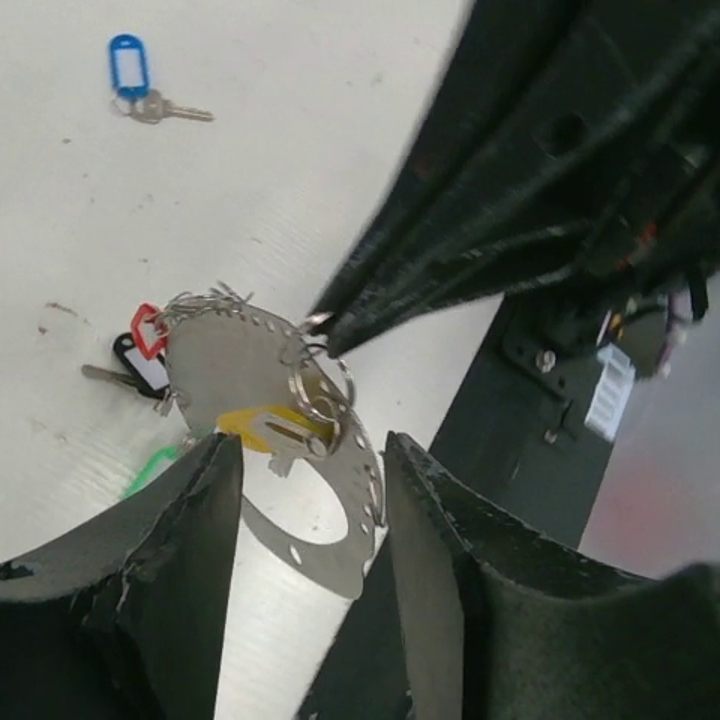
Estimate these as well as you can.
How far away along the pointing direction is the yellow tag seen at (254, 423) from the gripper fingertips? Approximately 4.1 cm.
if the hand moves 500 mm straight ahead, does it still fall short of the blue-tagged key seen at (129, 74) No.
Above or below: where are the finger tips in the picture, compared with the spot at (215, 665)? The finger tips appear above the spot at (215, 665) in the picture.
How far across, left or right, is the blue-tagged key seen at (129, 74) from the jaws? 12.3 cm to the left to line up with the blue-tagged key seen at (129, 74).
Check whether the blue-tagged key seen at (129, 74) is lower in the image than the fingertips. No.
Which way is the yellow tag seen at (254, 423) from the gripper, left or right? left
